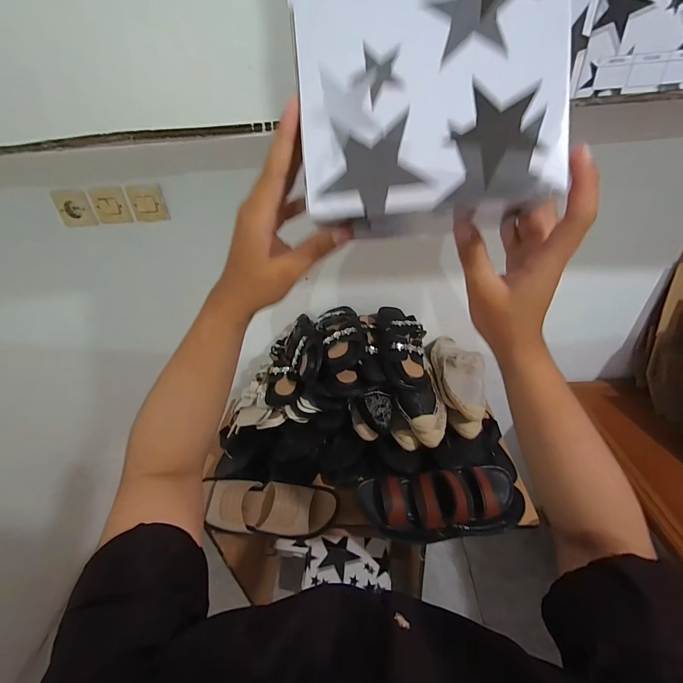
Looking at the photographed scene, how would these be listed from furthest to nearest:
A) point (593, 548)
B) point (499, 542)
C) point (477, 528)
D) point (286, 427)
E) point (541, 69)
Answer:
point (499, 542)
point (286, 427)
point (477, 528)
point (593, 548)
point (541, 69)

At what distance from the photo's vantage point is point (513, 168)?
18.4cm

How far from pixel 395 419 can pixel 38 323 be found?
108.5 cm

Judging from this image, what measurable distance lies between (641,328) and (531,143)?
1033mm

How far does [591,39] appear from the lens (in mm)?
385

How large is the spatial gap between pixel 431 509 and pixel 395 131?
26.22 inches

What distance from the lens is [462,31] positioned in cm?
18.0

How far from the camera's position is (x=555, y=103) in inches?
6.99

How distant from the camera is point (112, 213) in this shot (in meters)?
0.791

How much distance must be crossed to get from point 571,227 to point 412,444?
61.3 cm

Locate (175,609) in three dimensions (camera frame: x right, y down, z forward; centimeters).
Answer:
(-12.4, 20.1, 25.3)

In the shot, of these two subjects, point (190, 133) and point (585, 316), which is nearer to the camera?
point (190, 133)

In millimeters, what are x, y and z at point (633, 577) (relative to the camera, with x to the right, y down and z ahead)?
(217, 175, 251)

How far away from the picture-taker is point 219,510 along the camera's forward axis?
0.724m

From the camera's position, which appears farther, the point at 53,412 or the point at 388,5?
the point at 53,412

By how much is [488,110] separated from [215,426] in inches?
12.87

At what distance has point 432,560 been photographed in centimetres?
124.4

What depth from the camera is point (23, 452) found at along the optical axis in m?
0.880

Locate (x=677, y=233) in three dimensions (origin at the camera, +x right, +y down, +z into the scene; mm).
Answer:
(813, -262, 816)

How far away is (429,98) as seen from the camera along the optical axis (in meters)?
0.186

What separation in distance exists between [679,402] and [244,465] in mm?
1106

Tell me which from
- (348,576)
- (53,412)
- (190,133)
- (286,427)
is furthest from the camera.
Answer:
(348,576)

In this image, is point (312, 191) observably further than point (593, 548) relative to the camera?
No
